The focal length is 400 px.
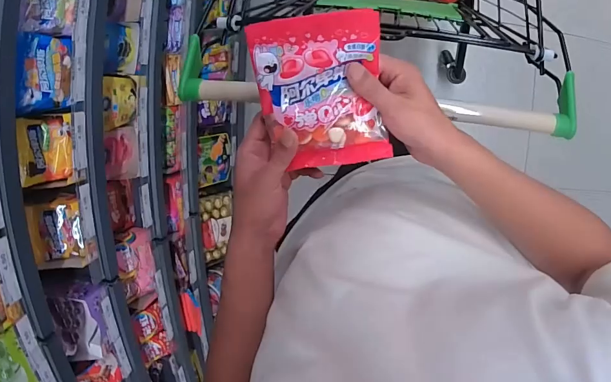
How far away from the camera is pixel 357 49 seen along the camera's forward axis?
32.8cm

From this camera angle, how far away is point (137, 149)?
33.54 inches

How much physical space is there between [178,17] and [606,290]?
1.043 metres

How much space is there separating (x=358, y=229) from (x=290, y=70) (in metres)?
0.156

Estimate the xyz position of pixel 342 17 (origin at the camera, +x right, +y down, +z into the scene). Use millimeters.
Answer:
(28, -150, 322)

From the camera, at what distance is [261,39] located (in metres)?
0.337

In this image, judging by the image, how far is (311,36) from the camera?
32.9cm

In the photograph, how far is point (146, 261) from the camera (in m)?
0.909

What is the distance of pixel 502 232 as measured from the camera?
34.0cm

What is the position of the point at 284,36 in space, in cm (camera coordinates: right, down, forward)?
(-2.2, -13.5, 33.1)

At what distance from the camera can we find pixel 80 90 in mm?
608

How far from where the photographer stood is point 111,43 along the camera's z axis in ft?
2.408

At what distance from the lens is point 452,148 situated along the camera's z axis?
341 mm

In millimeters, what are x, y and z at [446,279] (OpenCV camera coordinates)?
(103, 67, 279)

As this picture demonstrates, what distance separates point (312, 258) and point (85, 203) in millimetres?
510
